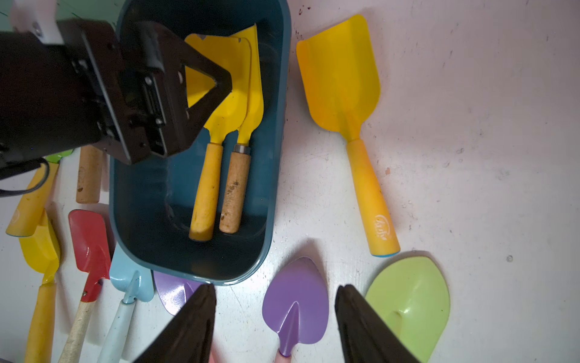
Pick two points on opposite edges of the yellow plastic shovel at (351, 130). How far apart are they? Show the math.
Physical span ≈ 20.5 cm
Edges: (329, 28), (379, 256)
Apparent span = √((379 − 329)² + (256 − 28)²) = 233 px
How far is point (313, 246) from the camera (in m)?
0.224
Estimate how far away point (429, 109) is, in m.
0.195
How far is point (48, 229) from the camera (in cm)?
29.0
